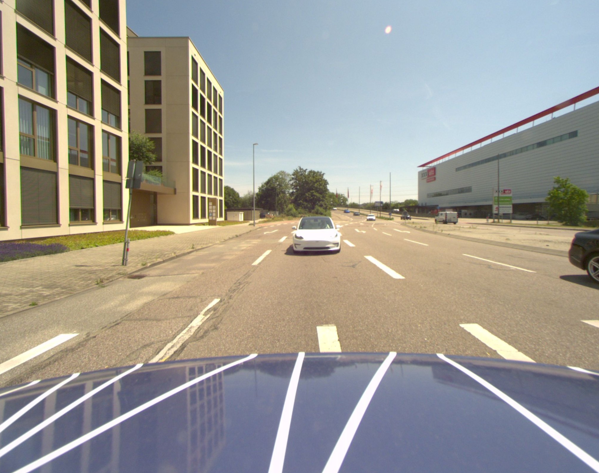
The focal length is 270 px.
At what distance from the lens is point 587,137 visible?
203 feet

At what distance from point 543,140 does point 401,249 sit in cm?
9384

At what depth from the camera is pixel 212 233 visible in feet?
74.4

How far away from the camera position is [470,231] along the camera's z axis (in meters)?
20.5

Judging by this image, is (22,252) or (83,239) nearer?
(22,252)

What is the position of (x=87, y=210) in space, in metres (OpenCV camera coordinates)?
(-16.84, -2.10, 21.58)

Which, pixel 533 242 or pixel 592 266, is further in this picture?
pixel 533 242

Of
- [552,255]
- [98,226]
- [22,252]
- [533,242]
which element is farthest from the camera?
[98,226]

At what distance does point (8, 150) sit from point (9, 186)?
1.69 metres

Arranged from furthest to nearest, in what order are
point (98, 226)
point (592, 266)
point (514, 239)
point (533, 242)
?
point (98, 226)
point (514, 239)
point (533, 242)
point (592, 266)

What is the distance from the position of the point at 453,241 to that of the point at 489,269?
8.39 metres

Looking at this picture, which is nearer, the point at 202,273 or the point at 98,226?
the point at 202,273

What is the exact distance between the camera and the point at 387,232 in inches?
893

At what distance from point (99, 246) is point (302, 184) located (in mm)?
64765

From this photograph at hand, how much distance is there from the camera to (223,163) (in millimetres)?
46078

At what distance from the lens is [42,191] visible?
14.6m

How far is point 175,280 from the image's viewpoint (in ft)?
25.0

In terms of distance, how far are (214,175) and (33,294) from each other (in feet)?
122

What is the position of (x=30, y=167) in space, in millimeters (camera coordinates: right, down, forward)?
(-13791, -3587, 13812)

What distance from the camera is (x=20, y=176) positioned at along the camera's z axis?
44.0 feet

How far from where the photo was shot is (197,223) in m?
35.5

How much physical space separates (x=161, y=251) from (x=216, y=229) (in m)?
15.7

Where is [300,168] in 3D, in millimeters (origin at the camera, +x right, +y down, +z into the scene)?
(260, -20105, 78097)
